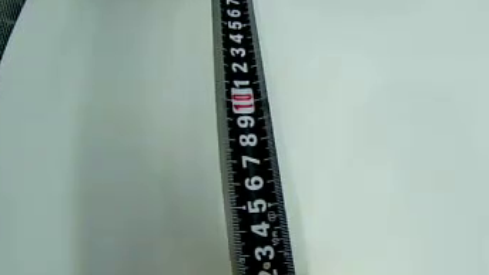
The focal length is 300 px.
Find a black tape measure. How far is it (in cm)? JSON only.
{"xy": [255, 211], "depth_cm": 12.5}
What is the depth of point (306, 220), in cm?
13.5
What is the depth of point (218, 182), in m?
0.140
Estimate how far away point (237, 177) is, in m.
0.129
